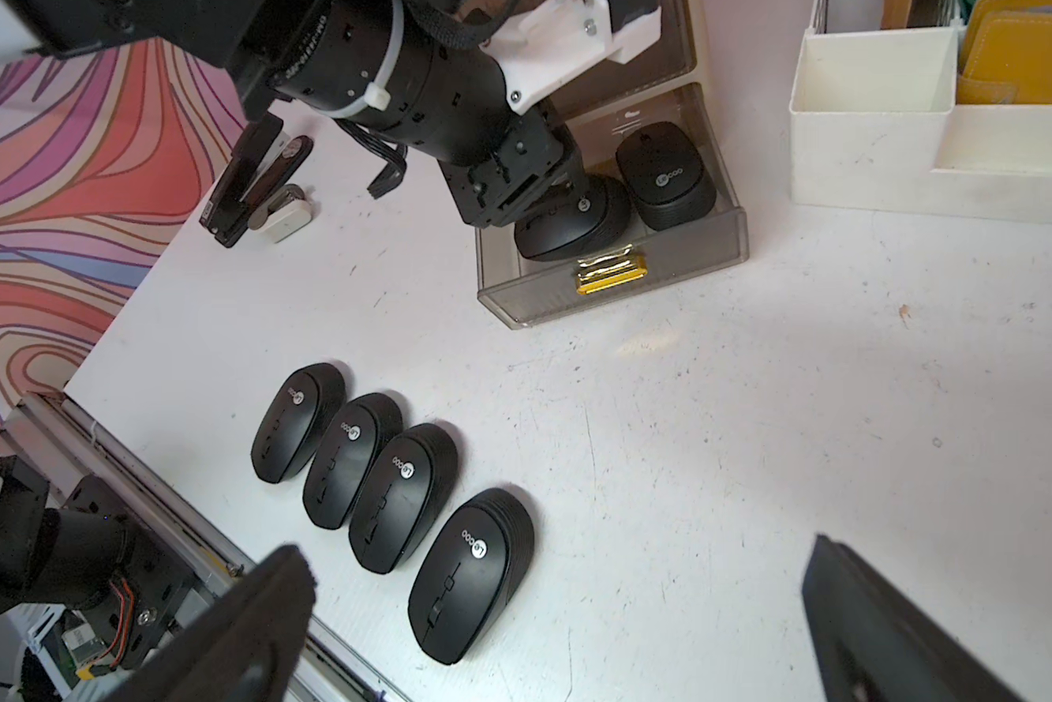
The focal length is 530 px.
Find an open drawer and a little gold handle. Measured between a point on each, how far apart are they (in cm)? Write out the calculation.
Open drawer: pixel (546, 294), depth ≈ 39.3 cm
Little gold handle: pixel (609, 276), depth ≈ 38.3 cm
Difference in the image plane ≈ 4.8 cm
Depth difference = 39.3 − 38.3 = 1.0 cm
Straight-line distance = √(difference in the image plane² + depth difference²) = √(4.8² + 1.0²) = 4.9 cm
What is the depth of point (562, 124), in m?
0.31
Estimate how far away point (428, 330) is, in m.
0.47
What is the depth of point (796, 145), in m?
0.36
